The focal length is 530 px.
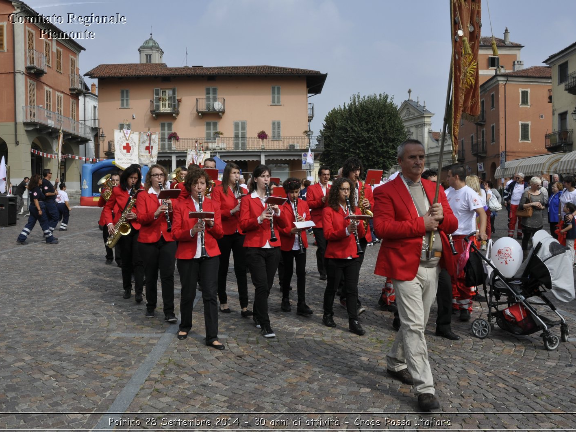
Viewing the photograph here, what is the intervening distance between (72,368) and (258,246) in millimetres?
2278

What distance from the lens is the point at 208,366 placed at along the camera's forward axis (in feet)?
15.8

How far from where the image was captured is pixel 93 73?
4919cm

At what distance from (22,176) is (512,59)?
175 feet

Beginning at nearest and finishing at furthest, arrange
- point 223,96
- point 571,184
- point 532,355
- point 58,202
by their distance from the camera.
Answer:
point 532,355 → point 571,184 → point 58,202 → point 223,96

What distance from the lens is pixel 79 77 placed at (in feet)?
138

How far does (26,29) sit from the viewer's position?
33.4 metres

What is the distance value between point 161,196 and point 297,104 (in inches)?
1771

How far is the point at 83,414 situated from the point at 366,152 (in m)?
43.9

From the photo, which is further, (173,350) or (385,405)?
(173,350)

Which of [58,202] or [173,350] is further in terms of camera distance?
[58,202]

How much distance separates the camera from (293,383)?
438 cm

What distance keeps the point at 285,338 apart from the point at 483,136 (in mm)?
53850

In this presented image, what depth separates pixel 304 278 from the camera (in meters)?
6.94

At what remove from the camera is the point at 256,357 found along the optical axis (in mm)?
5090

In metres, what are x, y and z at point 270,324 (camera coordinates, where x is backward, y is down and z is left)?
(-6.19, 1.28, 0.21)

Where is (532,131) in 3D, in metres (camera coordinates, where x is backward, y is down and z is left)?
(-50.39, -8.05, -23.29)

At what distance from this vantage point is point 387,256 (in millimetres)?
4171

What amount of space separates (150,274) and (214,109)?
4384cm

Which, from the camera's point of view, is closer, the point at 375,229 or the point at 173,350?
the point at 375,229

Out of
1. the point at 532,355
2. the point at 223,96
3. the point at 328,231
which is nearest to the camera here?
the point at 532,355

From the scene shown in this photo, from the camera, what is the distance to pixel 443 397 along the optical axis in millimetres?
4130

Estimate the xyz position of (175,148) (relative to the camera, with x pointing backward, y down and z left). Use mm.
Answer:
(-48674, -6304, 10423)
